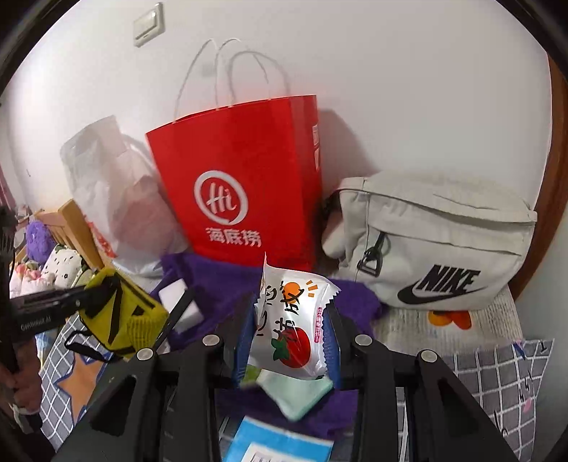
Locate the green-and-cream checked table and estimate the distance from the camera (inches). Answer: There isn't a green-and-cream checked table in this view.
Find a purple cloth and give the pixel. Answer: (211, 277)
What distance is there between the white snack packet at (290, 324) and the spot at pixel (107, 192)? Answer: 13.7 in.
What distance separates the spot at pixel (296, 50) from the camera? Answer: 9.8 in.
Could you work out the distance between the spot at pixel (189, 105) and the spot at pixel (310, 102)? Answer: 9.3 in.
